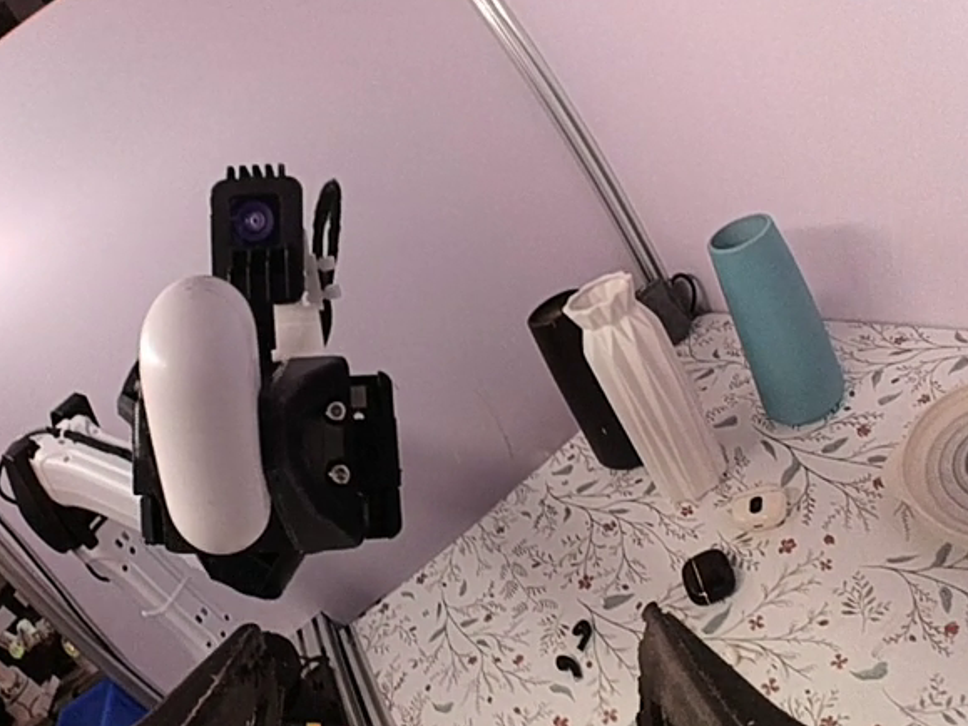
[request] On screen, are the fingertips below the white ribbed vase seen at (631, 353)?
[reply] yes
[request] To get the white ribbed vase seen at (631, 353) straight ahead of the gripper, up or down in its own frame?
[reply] down
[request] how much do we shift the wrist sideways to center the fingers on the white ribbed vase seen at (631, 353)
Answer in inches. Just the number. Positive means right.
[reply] +6.4
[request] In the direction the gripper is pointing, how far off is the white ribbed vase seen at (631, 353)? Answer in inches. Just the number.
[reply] 14.9
